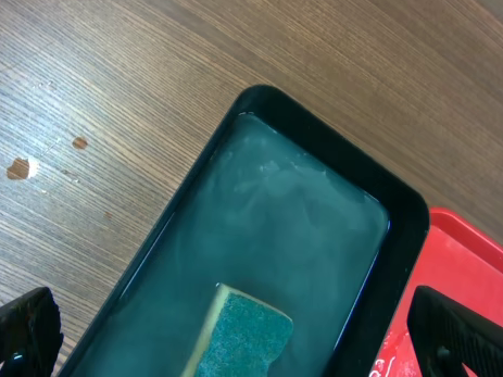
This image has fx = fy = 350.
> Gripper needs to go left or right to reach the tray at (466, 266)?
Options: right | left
right
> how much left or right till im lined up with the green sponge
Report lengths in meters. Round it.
right: 0.01 metres
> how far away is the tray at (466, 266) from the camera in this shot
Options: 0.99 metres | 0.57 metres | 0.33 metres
0.33 metres
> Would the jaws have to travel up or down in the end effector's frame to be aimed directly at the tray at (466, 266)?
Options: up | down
down
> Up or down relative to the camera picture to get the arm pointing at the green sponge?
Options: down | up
down
